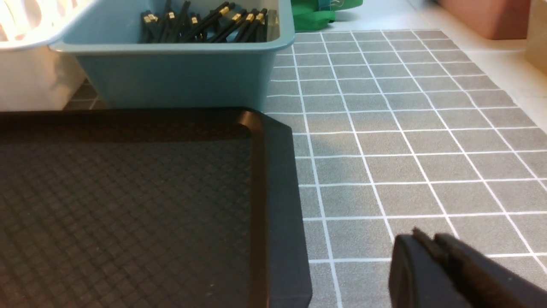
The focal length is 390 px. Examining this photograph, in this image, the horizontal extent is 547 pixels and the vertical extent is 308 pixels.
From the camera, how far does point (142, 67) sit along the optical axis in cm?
36.9

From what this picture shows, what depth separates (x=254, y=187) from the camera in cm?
31.8

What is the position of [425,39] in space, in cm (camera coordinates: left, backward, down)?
(-20.4, -55.1, -17.3)

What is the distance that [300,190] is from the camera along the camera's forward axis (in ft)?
1.055

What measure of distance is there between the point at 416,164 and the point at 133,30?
1.300 feet

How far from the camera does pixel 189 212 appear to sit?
11.74 inches

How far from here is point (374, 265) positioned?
264mm

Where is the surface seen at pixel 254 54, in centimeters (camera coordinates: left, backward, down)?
(2.4, -35.4, -9.7)

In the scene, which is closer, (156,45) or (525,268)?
(525,268)

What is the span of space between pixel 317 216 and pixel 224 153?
108 mm

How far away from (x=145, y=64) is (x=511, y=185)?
1.115 feet

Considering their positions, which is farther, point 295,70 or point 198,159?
point 295,70

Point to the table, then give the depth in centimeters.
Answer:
(405,128), 38.6 centimeters

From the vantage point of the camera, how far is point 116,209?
0.992ft

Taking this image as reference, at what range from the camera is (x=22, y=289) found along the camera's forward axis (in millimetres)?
249

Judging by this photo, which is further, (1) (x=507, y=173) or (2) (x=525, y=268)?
(1) (x=507, y=173)

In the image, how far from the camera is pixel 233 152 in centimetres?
35.5

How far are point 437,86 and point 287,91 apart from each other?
0.568 ft
